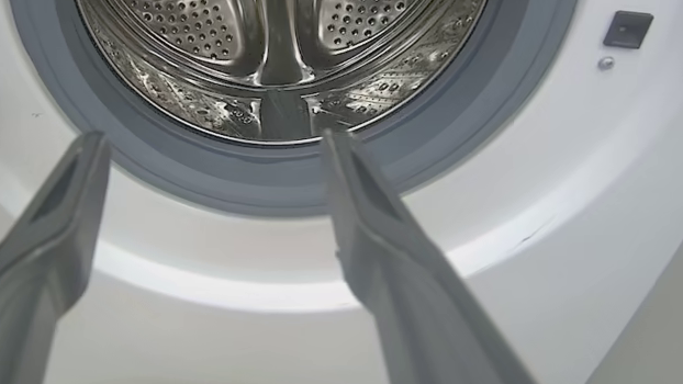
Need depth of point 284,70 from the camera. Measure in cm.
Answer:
approximately 75.3 cm
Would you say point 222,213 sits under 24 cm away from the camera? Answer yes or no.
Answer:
no
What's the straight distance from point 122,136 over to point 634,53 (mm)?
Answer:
approximately 333 mm
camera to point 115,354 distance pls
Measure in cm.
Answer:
approximately 47.2 cm
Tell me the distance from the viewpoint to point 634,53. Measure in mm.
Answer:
approximately 365 mm
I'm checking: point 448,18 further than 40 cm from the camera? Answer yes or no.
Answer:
yes
